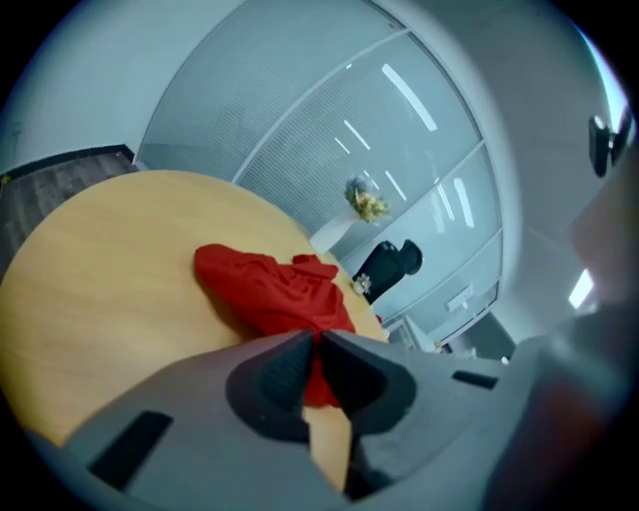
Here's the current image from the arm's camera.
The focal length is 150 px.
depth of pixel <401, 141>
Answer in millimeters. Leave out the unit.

823

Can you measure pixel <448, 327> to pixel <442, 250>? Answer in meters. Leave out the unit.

2.008

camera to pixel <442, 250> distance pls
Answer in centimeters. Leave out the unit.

126.8

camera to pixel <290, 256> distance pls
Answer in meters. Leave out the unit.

0.446

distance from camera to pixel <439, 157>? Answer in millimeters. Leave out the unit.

851

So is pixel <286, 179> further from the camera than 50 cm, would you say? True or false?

true

